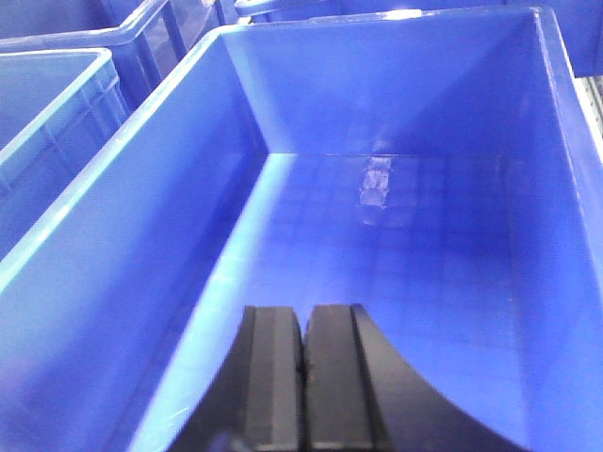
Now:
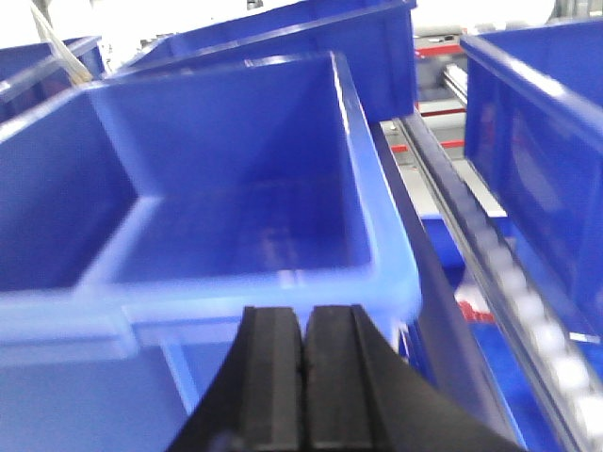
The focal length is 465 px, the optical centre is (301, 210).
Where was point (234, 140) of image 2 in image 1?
[384, 104]
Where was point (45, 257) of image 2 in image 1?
[182, 240]
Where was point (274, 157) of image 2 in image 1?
[429, 127]
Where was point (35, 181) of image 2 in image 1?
[173, 161]
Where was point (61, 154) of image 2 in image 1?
[198, 122]
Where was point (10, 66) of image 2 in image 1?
out of view
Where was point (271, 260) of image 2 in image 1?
[421, 280]
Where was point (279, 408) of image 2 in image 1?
on the gripper
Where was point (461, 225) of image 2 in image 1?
out of view
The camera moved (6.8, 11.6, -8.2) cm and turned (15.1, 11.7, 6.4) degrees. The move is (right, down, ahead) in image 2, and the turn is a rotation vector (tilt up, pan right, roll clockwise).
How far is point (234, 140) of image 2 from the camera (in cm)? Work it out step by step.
In image 1: (384, 104)
Lens distortion: small
Corrected for the turn = (384, 104) rotated by (-15.1, -11.7, -6.4) degrees = (282, 226)
Disparity in y = 226 − 140 = 86 px
Pixels from centre = 226 − 210 = 16 px
Depth = (focal length × move down − pixels from centre × move ahead) / disparity = (465 × 11.6 − 16 × (-8.2)) / 86 = (5394 − (-131.2)) / 86 = 5525.2 / 86 = 64.2 cm
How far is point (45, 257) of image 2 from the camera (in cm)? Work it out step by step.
In image 1: (182, 240)
Lens distortion: small
Corrected for the turn = (182, 240) rotated by (-15.1, -11.7, -6.4) degrees = (75, 398)
Disparity in y = 398 − 257 = 141 px
Pixels from centre = 398 − 210 = 188 px
Depth = (focal length × move down − pixels from centre × move ahead) / disparity = (465 × 11.6 − 188 × (-8.2)) / 141 = (5394 − (-1541.6)) / 141 = 6935.6 / 141 = 49.2 cm
